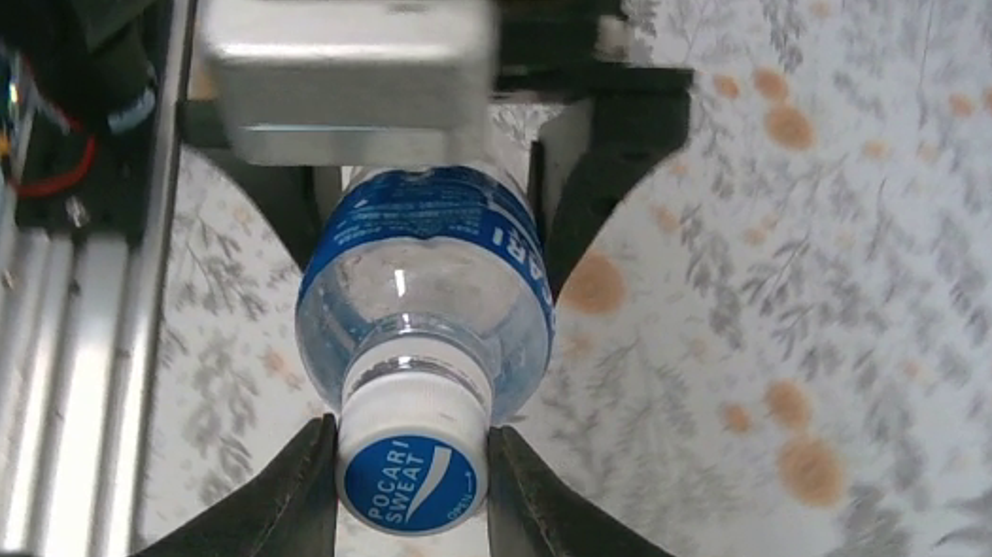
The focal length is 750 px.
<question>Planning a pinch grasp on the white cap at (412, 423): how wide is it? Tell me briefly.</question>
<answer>It's about 2.8 cm across.</answer>
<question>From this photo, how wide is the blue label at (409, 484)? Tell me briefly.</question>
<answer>2.4 cm, roughly.</answer>
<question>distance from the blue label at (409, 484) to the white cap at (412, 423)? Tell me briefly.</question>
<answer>Approximately 1.2 cm.</answer>
